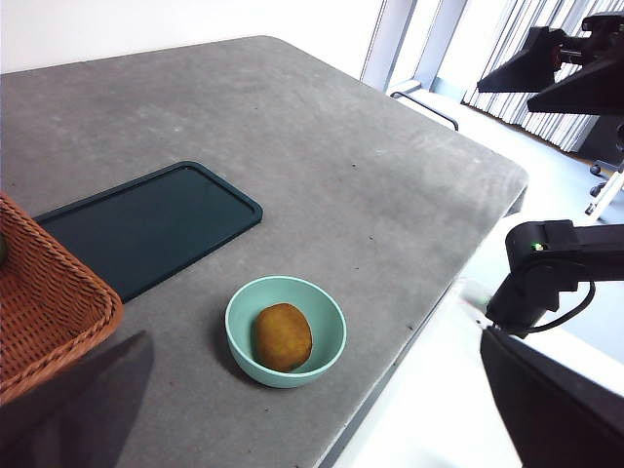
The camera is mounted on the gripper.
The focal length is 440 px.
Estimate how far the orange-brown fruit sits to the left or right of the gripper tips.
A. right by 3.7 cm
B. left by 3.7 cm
B. left by 3.7 cm
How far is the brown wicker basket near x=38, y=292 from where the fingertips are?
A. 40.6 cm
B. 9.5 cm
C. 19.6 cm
A. 40.6 cm
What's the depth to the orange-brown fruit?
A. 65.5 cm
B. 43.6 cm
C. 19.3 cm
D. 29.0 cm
B. 43.6 cm
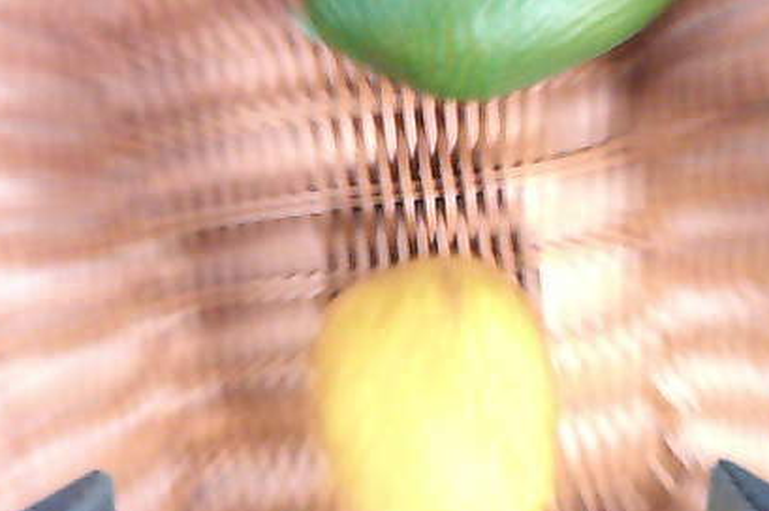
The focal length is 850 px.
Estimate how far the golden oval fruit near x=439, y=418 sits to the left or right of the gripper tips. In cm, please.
right by 0.4 cm
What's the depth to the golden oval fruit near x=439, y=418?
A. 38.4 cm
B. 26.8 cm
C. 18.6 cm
C. 18.6 cm
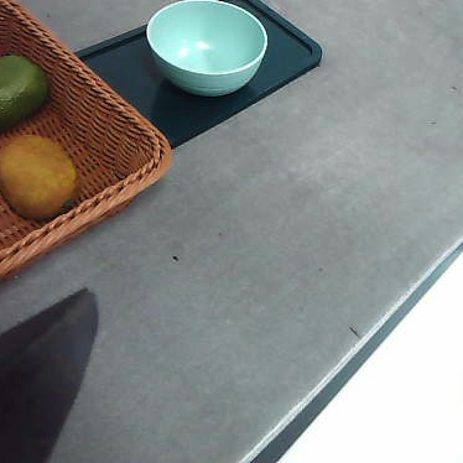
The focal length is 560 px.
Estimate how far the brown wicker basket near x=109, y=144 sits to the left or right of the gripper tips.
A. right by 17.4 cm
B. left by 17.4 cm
B. left by 17.4 cm
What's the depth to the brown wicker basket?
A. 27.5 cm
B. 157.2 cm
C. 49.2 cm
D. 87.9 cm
C. 49.2 cm
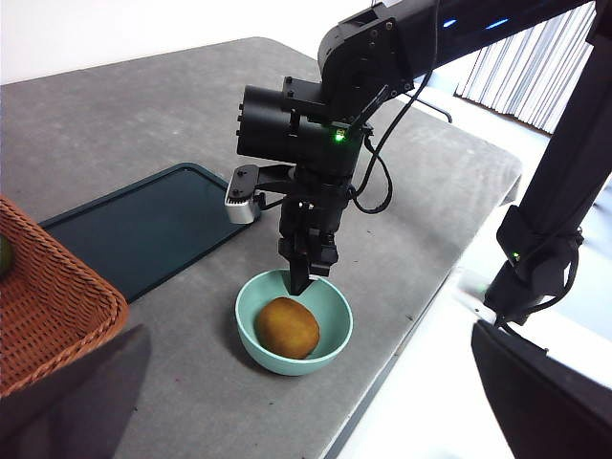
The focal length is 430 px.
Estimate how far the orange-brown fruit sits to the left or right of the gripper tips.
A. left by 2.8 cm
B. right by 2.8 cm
A. left by 2.8 cm
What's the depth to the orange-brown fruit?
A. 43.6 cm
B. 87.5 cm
A. 43.6 cm
